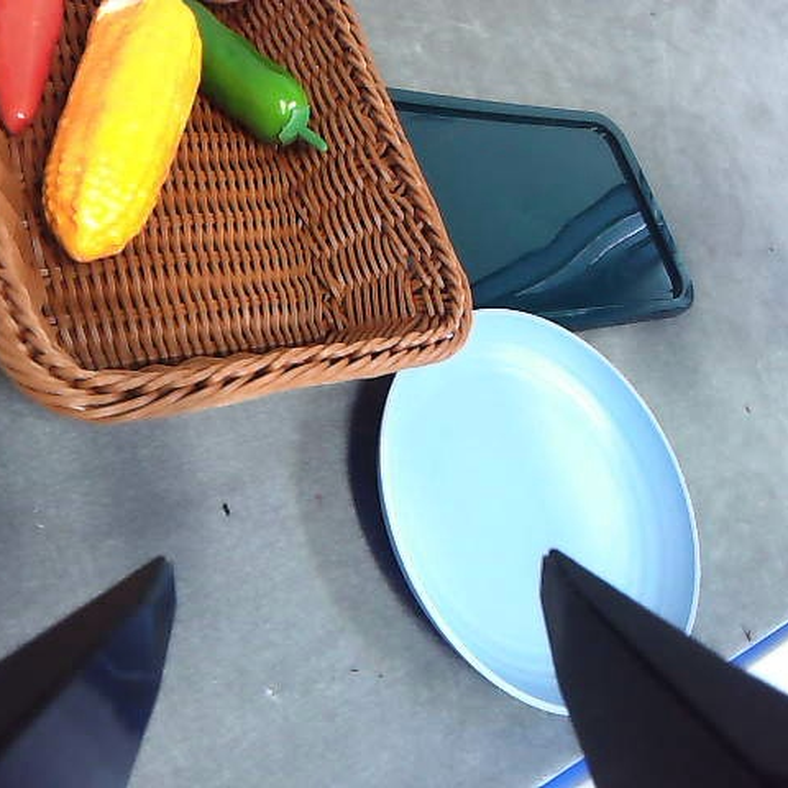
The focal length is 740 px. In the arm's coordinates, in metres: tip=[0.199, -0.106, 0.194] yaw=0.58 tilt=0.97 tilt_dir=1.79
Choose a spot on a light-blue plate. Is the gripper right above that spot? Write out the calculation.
Light-blue plate: pixel (537, 494)
Going straight down, the gripper lands at: (129, 711)
Gap right in the image ≈ 0.196 m
Gap up in the image ≈ 0.117 m
Image right, in the arm's axes = (cos(yaw), sin(yaw)) = (cos(0.58), sin(0.58)) = (0.836, 0.548)
Image up, in the arm's axes = (-sin(yaw), cos(yaw)) = (-0.548, 0.836)
Move = gap right × image right + gap up × image up = 0.196 × (0.836, 0.548) + 0.117 × (-0.548, 0.836) = (0.100, 0.205) m
Target = tip + move = (0.199, -0.106) + (0.100, 0.205) = (0.299, 0.099) m
Distance to move = √(0.100² + 0.205²) = 0.228 m
Lined up (within 0.02 m)? 0.228 ≥ 0.02, so no
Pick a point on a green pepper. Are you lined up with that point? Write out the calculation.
Green pepper: pixel (251, 84)
Going straight down, the gripper lands at: (129, 711)
Gap right in the image ≈ 0.003 m
Gap up in the image ≈ 0.264 m
Image right, in the arm's axes = (cos(yaw), sin(yaw)) = (cos(0.58), sin(0.58)) = (0.836, 0.548)
Image up, in the arm's axes = (-sin(yaw), cos(yaw)) = (-0.548, 0.836)
Move = gap right × image right + gap up × image up = 0.003 × (0.836, 0.548) + 0.264 × (-0.548, 0.836) = (-0.142, 0.222) m
Target = tip + move = (0.199, -0.106) + (-0.142, 0.222) = (0.057, 0.116) m
Distance to move = √((-0.142)² + 0.222²) = 0.264 m
Lined up (within 0.02 m)? 0.264 ≥ 0.02, so no
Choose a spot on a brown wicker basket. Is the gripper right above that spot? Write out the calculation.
Brown wicker basket: pixel (251, 279)
Going straight down, the gripper lands at: (129, 711)
Gap right in the image ≈ 0.022 m
Gap up in the image ≈ 0.184 m
Image right, in the arm's axes = (cos(yaw), sin(yaw)) = (cos(0.58), sin(0.58)) = (0.836, 0.548)
Image up, in the arm's axes = (-sin(yaw), cos(yaw)) = (-0.548, 0.836)
Move = gap right × image right + gap up × image up = 0.022 × (0.836, 0.548) + 0.184 × (-0.548, 0.836) = (-0.082, 0.166) m
Target = tip + move = (0.199, -0.106) + (-0.082, 0.166) = (0.117, 0.060) m
Distance to move = √((-0.082)² + 0.166²) = 0.185 m
Lined up (within 0.02 m)? 0.185 ≥ 0.02, so no
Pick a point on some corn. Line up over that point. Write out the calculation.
Corn: pixel (122, 123)
Going straight down, the gripper lands at: (129, 711)
Gap right in the image ≈ -0.048 m
Gap up in the image ≈ 0.195 m
Image right, in the arm's axes = (cos(yaw), sin(yaw)) = (cos(0.58), sin(0.58)) = (0.836, 0.548)
Image up, in the arm's axes = (-sin(yaw), cos(yaw)) = (-0.548, 0.836)
Move = gap right × image right + gap up × image up = -0.048 × (0.836, 0.548) + 0.195 × (-0.548, 0.836) = (-0.147, 0.137) m
Target = tip + move = (0.199, -0.106) + (-0.147, 0.137) = (0.052, 0.031) m
Distance to move = √((-0.147)² + 0.137²) = 0.201 m
Lined up to begin with (within 0.02 m)? 0.201 ≥ 0.02, so no
